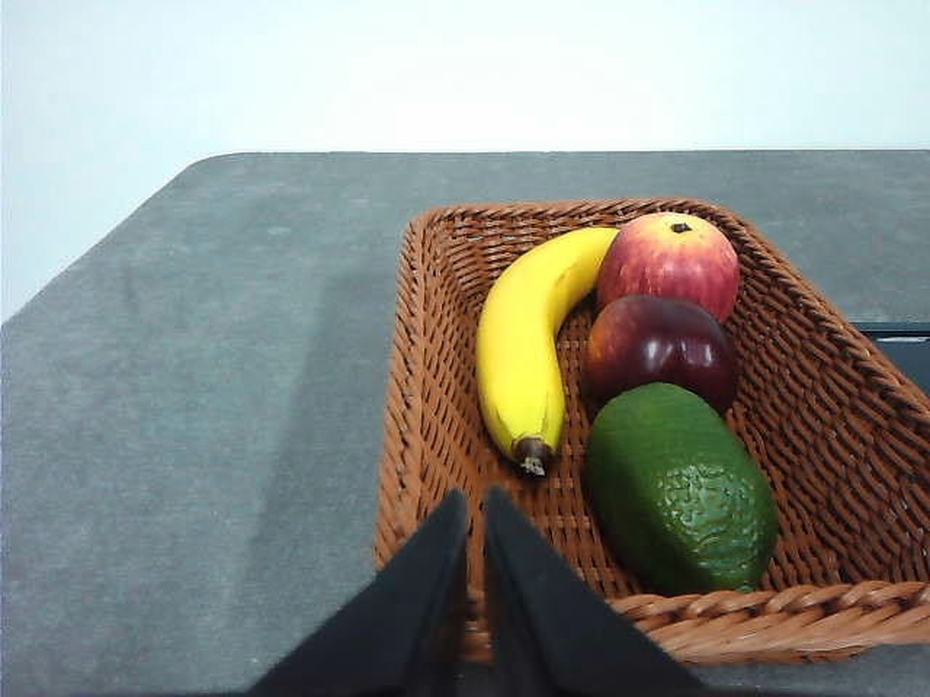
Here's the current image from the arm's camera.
[request] I need to point straight at the red apple-like fruit near (670, 259). How much left/right, how much up/down? I need it in cm. Format: JSON Positive means right and up.
[reply] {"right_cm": 9.1, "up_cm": 0.2}
[request] Which side of the fingers is the dark purple fruit near (660, 346) on, and how far over? I need it in cm. Format: JSON Use signs: + is right.
[reply] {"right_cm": 7.4}
[request] What is the fingertip distance to the brown wicker basket near (422, 378)? I need it in cm. Format: JSON
[reply] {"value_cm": 13.5}
[request] For the next grasp on the yellow banana near (526, 343), shift left or shift right? Format: JSON
[reply] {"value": "right"}
[request] Is the avocado near (679, 487) positioned to the left or right of the gripper in this frame? Format: JSON
[reply] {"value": "right"}
